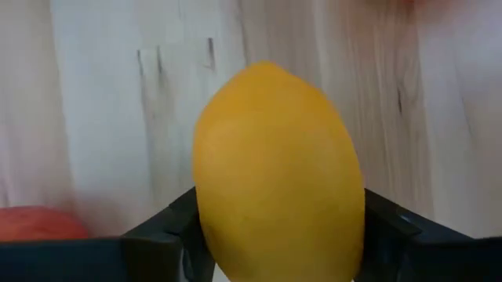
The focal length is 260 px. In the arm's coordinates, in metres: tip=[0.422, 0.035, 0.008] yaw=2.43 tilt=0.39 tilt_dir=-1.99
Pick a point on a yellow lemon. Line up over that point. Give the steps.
Yellow lemon: at (279, 172)
Going straight down, the gripper lands at: (276, 188)
Gap right in the picture ≈ 0.002 m
Gap up in the picture ≈ 0.010 m
Picture right, in the arm's axes = (cos(yaw), sin(yaw)) = (cos(2.43), sin(2.43)) = (-0.757, 0.653)
Picture up, in the arm's axes = (-sin(yaw), cos(yaw)) = (-0.653, -0.757)
Move = gap right × picture right + gap up × picture up = 0.002 × (-0.757, 0.653) + 0.010 × (-0.653, -0.757) = (-0.008, -0.006) m
New position = tip + move = (0.422, 0.035) + (-0.008, -0.006) = (0.414, 0.029) m
Length of the move = √((-0.008)² + (-0.006)²) = 0.010 m
Lined up to begin with (within 0.02 m)? 0.010 < 0.02, so yes
